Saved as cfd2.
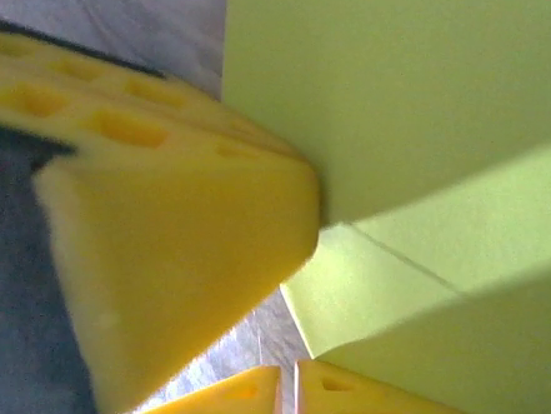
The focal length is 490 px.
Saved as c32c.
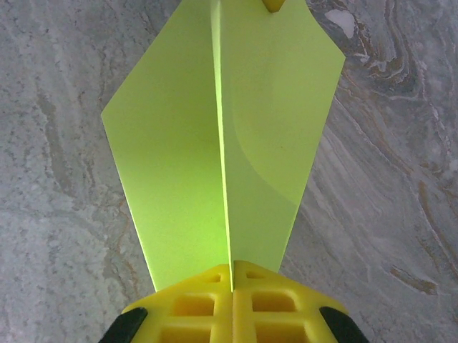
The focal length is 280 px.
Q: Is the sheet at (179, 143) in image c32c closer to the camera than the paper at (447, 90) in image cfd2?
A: no
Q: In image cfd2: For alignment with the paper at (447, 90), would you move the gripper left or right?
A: right
